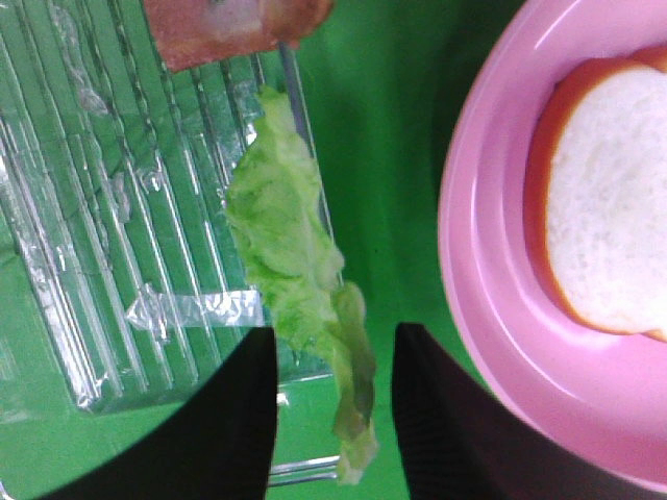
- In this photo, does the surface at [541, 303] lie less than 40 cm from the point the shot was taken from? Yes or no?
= yes
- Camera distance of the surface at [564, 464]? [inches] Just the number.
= 2.6
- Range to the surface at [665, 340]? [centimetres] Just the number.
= 18.3
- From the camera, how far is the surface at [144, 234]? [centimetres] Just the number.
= 20.2
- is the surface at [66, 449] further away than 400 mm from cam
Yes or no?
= no
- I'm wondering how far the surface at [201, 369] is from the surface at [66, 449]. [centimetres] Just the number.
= 7.5
